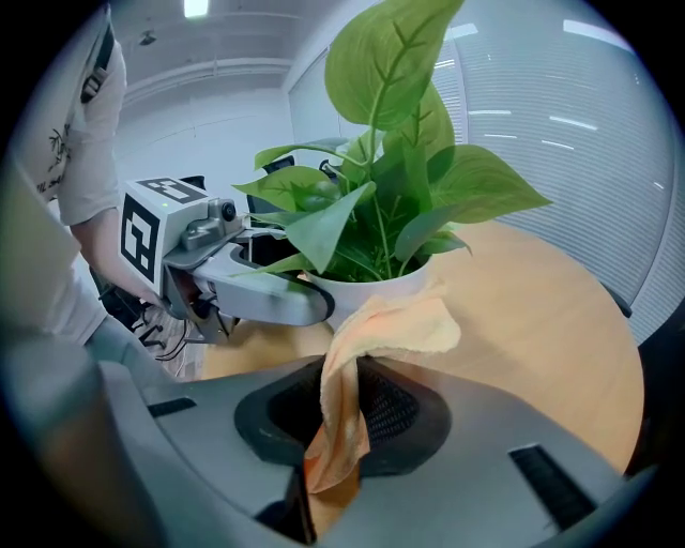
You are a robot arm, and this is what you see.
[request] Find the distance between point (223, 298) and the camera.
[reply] It's about 9 centimetres away.
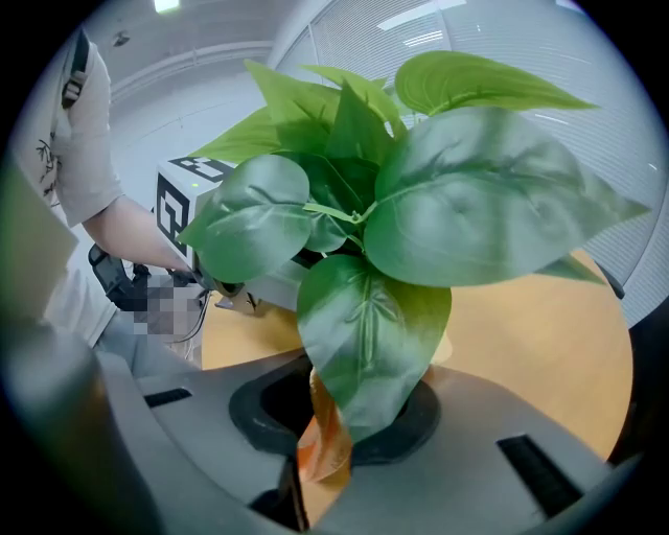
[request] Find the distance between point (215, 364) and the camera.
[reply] It's about 14 centimetres away.
